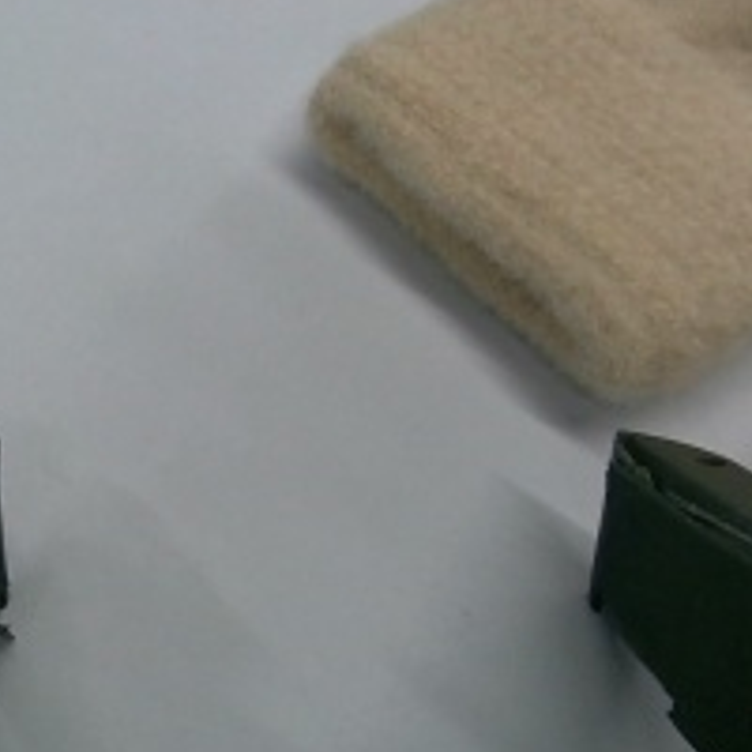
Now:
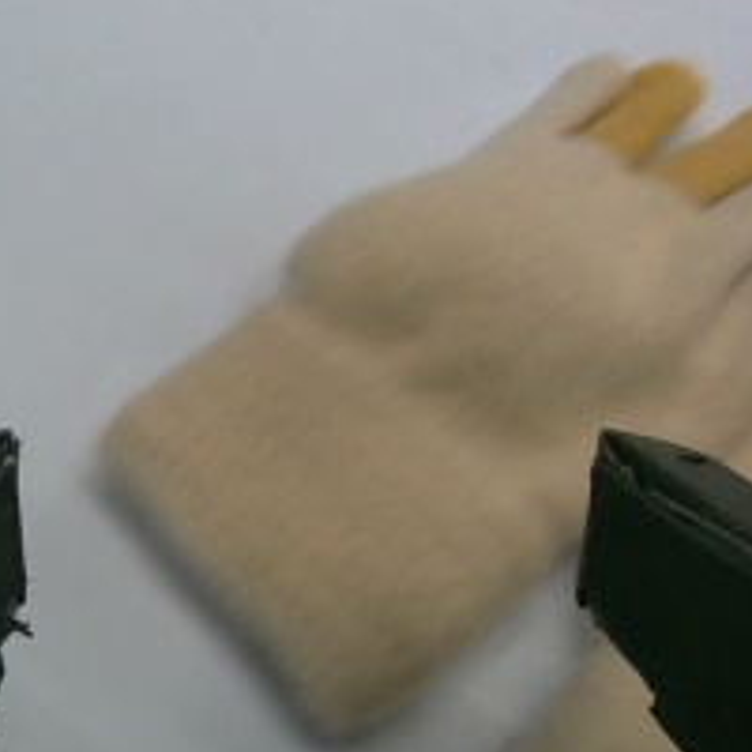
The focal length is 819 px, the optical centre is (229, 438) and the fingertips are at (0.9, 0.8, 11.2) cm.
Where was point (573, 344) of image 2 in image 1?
out of view
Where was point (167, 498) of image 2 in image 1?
[412, 133]
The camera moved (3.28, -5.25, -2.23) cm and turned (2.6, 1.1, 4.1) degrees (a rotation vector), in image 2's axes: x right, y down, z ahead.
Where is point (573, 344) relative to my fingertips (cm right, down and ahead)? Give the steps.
In image 1: out of view, so can't triangulate
Depth ≈ 15.4 cm
Right of the camera = (x − centre x) × depth / focal length = (573 − 229) × 15.4 / 819 = 6.5 cm
Down from the camera = (y − centre y) × depth / focal length = (344 − 438) × 15.4 / 819 = -1.8 cm
From the fingertips = (right, down, depth) − fingertips = (6.5, -1.8, 15.4) − (0.9, 0.8, 11.2) = (5.6, -2.6, 4.2) cm
Between the fingers? no
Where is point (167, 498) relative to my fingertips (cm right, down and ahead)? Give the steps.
In image 1: (412, 133)
Lens distortion: small
Without the rotation = (412, 133) rotated by (-2.6, -1.1, -4.1) degrees = (372, 164)
Disparity in y = 164 − 498 = -334 px
Pixels from centre = 164 − 438 = -274 px
Depth = (focal length × move down − pixels from centre × move ahead) / disparity = (819 × (-5.25) − (-274) × (-2.23)) / (-334) = (-4299.75 − 611.02) / (-334) = -4910.77 / (-334) = 14.7 cm
Right of the camera = (x − centre x) × depth / focal length = (167 − 229) × 14.7 / 819 = -1.1 cm
Down from the camera = (y − centre y) × depth / focal length = (498 − 438) × 14.7 / 819 = 1.1 cm
From the fingertips = (right, down, depth) − fingertips = (-1.1, 1.1, 14.7) − (0.9, 0.8, 11.2) = (-2.0, 0.3, 3.5) cm
Between the fingers? no
